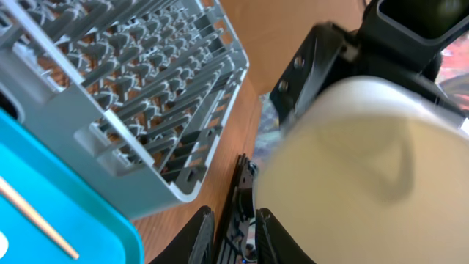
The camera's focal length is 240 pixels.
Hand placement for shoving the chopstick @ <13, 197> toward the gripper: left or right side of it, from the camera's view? left
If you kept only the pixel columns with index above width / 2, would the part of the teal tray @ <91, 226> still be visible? no
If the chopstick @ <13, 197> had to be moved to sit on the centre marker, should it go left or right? right
